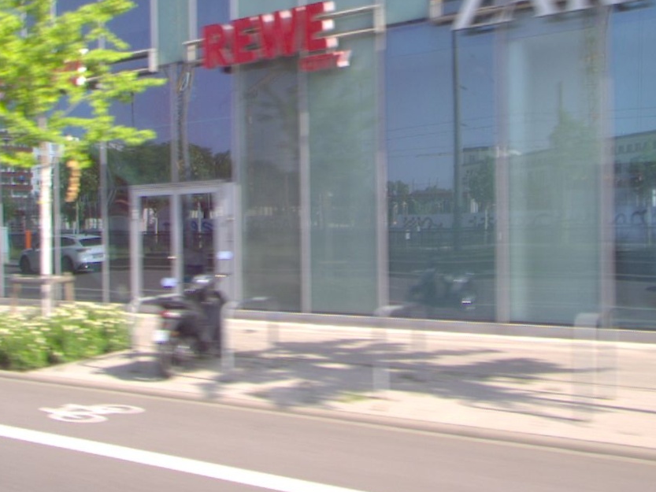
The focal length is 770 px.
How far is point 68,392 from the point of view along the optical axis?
340 inches

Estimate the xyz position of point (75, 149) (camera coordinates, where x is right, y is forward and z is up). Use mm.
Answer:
(-3576, 11138, 1320)

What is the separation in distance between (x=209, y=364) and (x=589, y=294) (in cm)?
576

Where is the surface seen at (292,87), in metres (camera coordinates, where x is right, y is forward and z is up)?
(-0.59, 13.38, 2.63)

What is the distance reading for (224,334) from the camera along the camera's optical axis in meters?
10.2

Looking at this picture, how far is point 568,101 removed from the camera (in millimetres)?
11690

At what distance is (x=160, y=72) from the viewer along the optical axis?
1500 centimetres

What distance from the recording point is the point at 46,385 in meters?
9.25

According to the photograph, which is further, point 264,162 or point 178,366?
point 264,162

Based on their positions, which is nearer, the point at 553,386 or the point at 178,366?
the point at 553,386

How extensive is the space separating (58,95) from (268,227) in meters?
4.04

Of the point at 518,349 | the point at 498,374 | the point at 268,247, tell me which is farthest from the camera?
the point at 268,247

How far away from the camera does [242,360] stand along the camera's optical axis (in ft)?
32.8

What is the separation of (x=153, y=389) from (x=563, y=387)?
440 centimetres

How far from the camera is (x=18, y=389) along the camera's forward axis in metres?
8.99

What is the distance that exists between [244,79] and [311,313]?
4.27 metres

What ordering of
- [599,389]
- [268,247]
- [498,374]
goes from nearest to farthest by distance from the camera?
[599,389] → [498,374] → [268,247]

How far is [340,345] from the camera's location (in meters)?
10.8

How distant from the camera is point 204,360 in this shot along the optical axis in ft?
33.6

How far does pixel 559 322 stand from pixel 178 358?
5.86 m

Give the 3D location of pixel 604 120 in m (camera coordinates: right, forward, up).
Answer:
(3.72, 10.22, 1.62)

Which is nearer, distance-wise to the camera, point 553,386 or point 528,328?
point 553,386

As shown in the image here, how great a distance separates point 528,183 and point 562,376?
398cm
